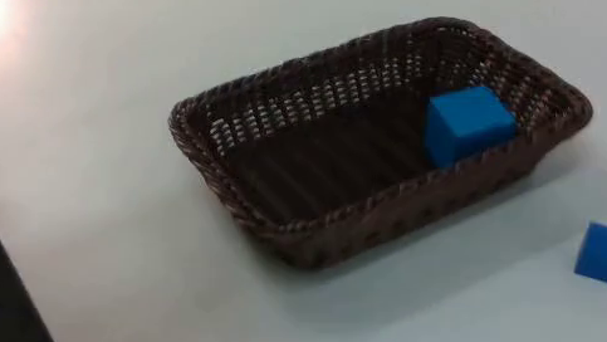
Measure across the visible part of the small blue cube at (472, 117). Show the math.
True size ≈ 6.6 cm
Opposite edges: (425, 139), (503, 104)
Size in pixels = √((503 - 425)² + (139 - 104)²) = 85 px
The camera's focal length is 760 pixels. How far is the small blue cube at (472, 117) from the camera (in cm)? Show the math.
Depth = focal length × true size / size in pixels = 760 × 6.6 / 85 = 59.0 cm
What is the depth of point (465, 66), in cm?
68.7
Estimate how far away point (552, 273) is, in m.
0.554
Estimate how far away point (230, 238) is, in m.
0.585
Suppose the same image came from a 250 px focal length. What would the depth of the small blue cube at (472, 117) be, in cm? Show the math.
Depth = focal length × true size / size in pixels = 250 × 6.6 / 85 = 19.4 cm
